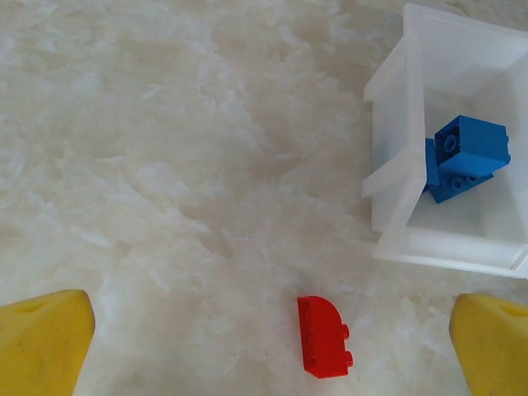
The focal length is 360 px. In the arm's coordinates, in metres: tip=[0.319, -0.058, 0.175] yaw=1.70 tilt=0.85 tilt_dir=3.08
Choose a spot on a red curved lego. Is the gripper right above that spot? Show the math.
Red curved lego: pixel (324, 336)
Spot straight below the gripper: (218, 316)
Offset right in the image ≈ 0.063 m
Offset up in the image ≈ -0.011 m
Image right, in the arm's axes = (cos(yaw), sin(yaw)) = (cos(1.70), sin(1.70)) = (-0.129, 0.992)
Image up, in the arm's axes = (-sin(yaw), cos(yaw)) = (-0.992, -0.129)
Move = offset right × image right + offset up × image up = 0.063 × (-0.129, 0.992) + (-0.011) × (-0.992, -0.129) = (0.003, 0.064) m
Goal = tip + move = (0.319, -0.058) + (0.003, 0.064) = (0.322, 0.006) m
Distance to move = √(0.003² + 0.064²) = 0.064 m
Lined up (within 0.02 m)? 0.064 ≥ 0.02, so no
